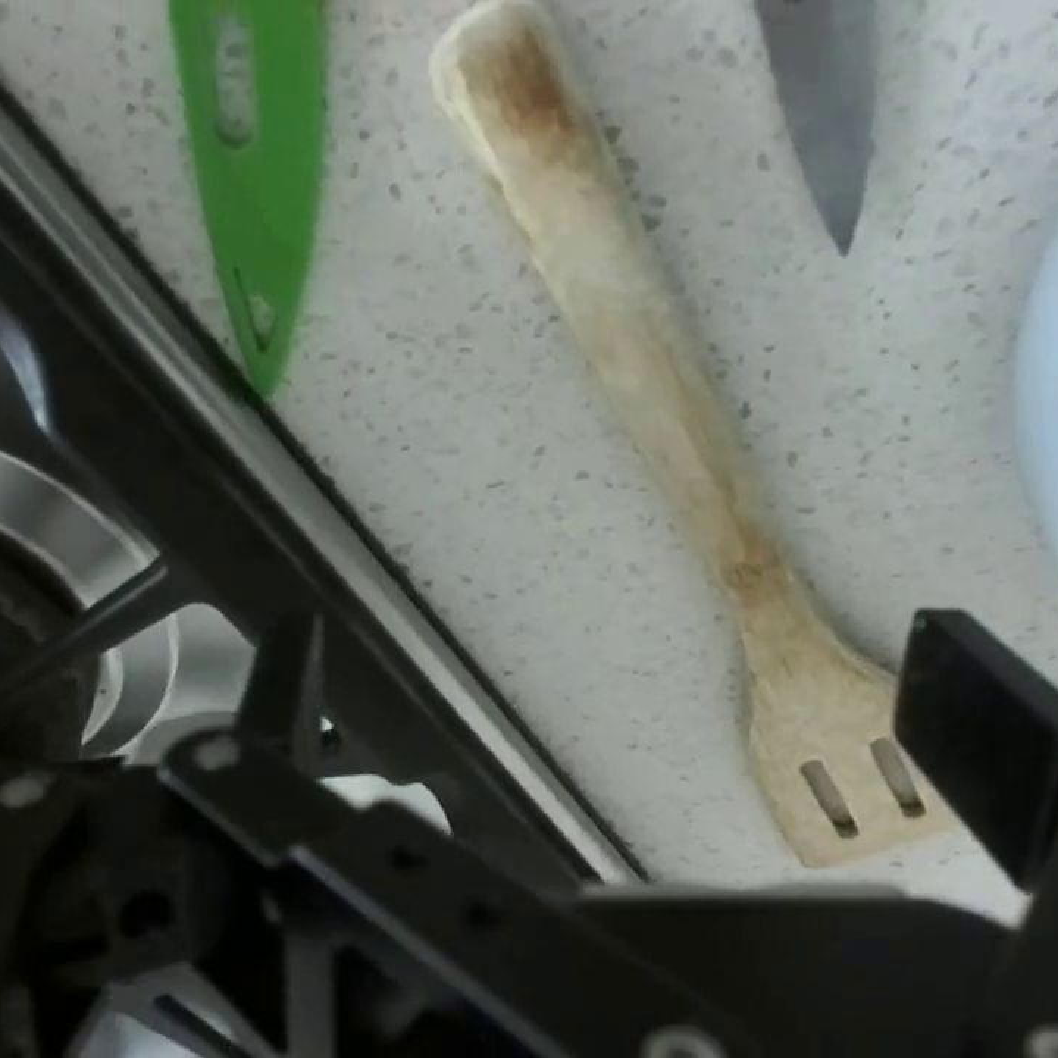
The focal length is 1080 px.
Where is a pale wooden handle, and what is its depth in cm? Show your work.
Position in the image: (503, 85)
Edges: (573, 331), (669, 286)
Apparent span = sqrt((669 - 573)^2 + (331 - 286)^2) = 106 px
Actual span: about 2.1 cm
Distance = focal length * actual span / apparent span = 1080 * 2.1 / 106 = 21.4 cm
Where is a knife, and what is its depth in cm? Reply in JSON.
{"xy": [816, 46], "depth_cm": 20.2}
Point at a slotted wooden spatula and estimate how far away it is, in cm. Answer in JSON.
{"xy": [855, 803], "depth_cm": 33.2}
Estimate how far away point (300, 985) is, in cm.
9.7
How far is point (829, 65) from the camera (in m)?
0.204
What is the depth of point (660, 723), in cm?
32.5
